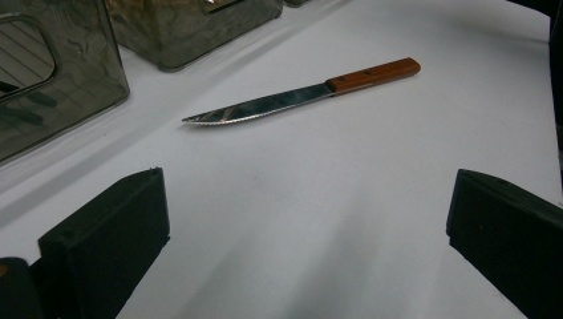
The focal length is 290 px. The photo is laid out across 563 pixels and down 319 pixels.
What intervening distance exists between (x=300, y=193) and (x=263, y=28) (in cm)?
17.8

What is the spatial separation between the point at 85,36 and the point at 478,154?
250 mm

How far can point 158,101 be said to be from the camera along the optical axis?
18.4 centimetres

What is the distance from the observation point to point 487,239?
7.5 cm

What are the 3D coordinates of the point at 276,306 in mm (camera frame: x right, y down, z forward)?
(-2, 61, 119)

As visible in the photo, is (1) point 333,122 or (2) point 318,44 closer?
(1) point 333,122

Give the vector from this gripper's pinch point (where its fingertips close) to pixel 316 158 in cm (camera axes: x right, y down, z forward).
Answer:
(1.2, -0.8, 6.1)

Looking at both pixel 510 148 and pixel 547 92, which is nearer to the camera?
pixel 510 148

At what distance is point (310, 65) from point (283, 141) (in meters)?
0.092

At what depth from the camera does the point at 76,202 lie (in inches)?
5.23

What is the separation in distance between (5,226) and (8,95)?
2.24 inches

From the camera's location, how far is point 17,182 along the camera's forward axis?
0.134 m

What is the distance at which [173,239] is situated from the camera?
0.130 metres

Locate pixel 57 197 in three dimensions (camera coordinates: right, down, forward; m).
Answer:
(-0.104, 0.018, 0.133)

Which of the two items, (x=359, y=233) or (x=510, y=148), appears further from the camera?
(x=510, y=148)

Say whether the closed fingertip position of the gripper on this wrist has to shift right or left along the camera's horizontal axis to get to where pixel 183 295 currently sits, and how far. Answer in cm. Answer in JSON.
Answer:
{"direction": "left", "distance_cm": 4.9}

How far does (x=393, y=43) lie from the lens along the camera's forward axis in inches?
11.51

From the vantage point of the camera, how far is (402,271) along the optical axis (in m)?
0.138

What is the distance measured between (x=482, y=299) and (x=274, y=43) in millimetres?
229

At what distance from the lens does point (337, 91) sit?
0.696ft

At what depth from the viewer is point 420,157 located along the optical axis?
191mm

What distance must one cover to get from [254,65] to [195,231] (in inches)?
5.60

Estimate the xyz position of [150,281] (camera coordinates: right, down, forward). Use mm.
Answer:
(-54, 50, 117)

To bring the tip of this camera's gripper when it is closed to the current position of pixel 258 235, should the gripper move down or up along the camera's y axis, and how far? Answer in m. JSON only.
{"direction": "down", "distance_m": 0.029}

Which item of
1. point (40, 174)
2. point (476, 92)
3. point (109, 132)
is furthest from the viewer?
point (476, 92)

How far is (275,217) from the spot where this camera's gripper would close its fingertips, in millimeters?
40

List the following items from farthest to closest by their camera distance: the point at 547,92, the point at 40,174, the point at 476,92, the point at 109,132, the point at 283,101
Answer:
the point at 547,92
the point at 476,92
the point at 283,101
the point at 109,132
the point at 40,174
